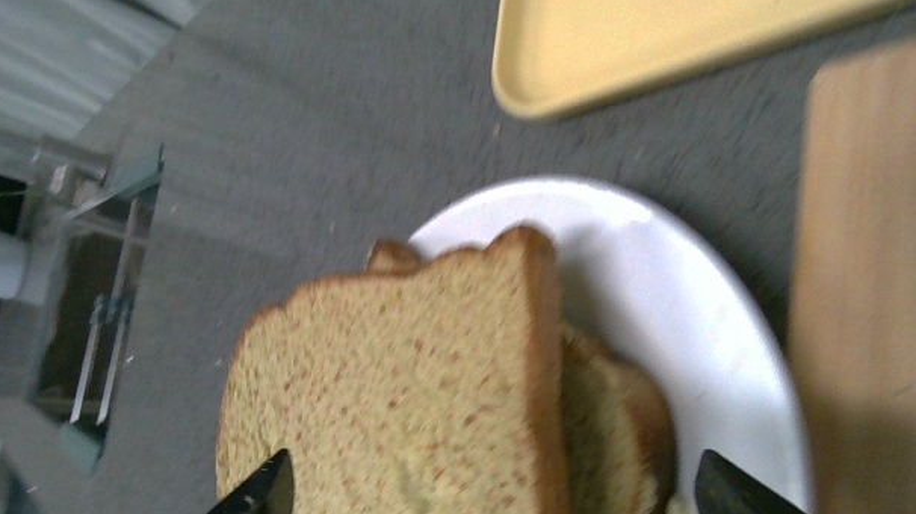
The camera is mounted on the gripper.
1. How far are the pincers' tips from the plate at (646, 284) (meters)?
0.09 m.
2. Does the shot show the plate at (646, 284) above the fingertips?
Yes.
